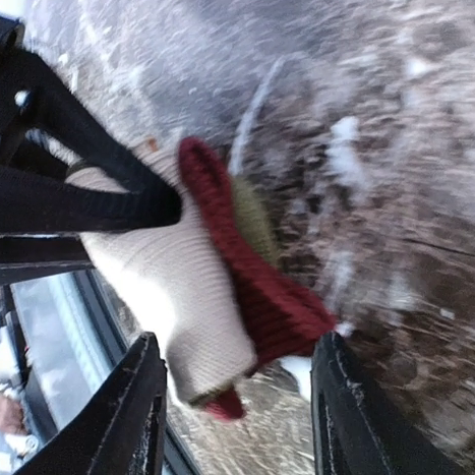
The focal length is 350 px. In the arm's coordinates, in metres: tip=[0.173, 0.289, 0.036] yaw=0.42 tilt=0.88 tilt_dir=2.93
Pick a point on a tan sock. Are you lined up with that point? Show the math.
Tan sock: at (169, 274)
Spot straight below the gripper: (286, 333)
Error right in the image ≈ -0.025 m
Error up in the image ≈ 0.017 m
Image right, in the arm's axes = (cos(yaw), sin(yaw)) = (cos(0.42), sin(0.42)) = (0.913, 0.408)
Image up, in the arm's axes = (-sin(yaw), cos(yaw)) = (-0.408, 0.913)
Move = error right · image right + error up · image up = -0.025 · (0.913, 0.408) + 0.017 · (-0.408, 0.913) = (-0.030, 0.005) m
Target = tip + move = (0.173, 0.289) + (-0.030, 0.005) = (0.143, 0.294) m
Distance to move = √((-0.030)² + 0.005²) = 0.030 m
Lined up (within 0.02 m)? 0.030 ≥ 0.02, so no
